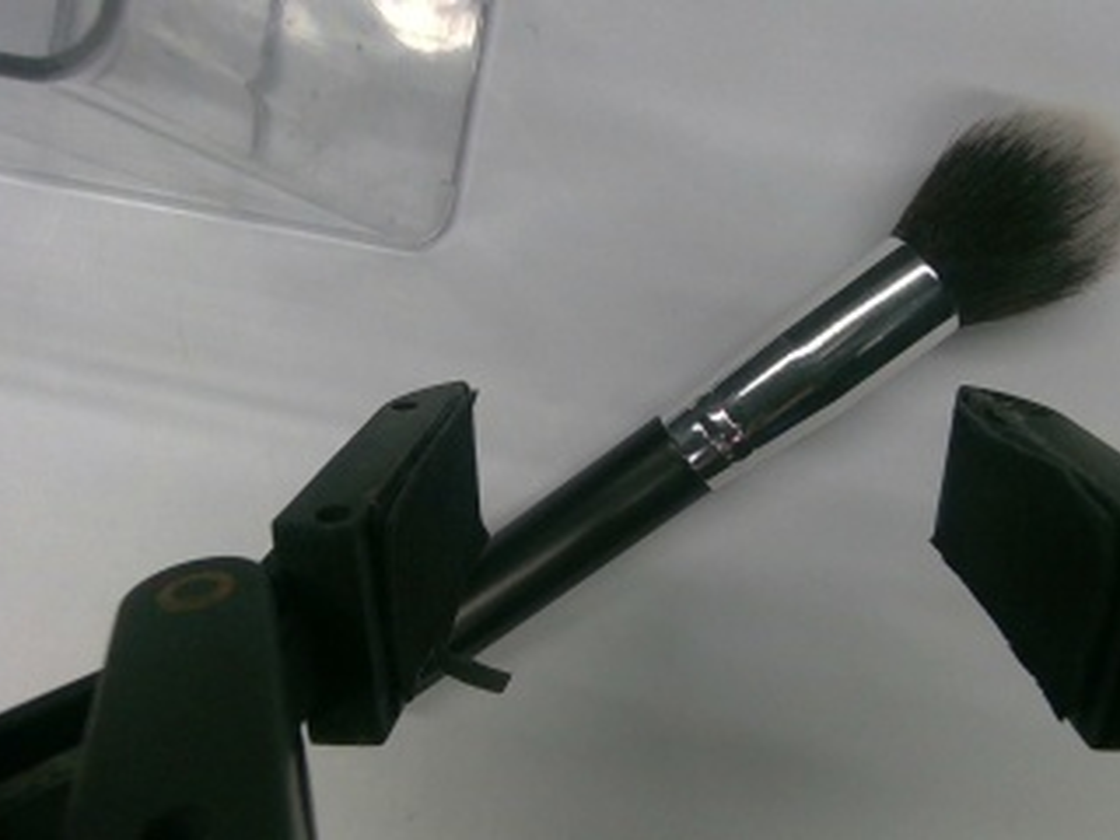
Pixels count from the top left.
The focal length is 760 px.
If this photo were flipped left to right, which half would the silver ferrule appear in, right or left?
left
If this image were projected onto a see-through screen, is the silver ferrule on the right or left for viewers on the projector's side?
right
